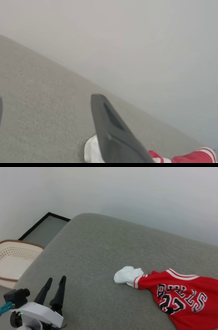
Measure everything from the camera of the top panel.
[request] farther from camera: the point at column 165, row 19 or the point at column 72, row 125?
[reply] The point at column 165, row 19
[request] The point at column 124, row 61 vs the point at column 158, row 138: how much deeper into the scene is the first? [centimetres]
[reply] Approx. 27.7 cm
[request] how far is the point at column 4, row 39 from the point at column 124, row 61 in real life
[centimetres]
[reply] Approx. 40.8 cm
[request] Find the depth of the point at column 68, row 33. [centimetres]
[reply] Approx. 71.8 cm
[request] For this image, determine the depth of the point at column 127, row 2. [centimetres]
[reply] Approx. 68.2 cm
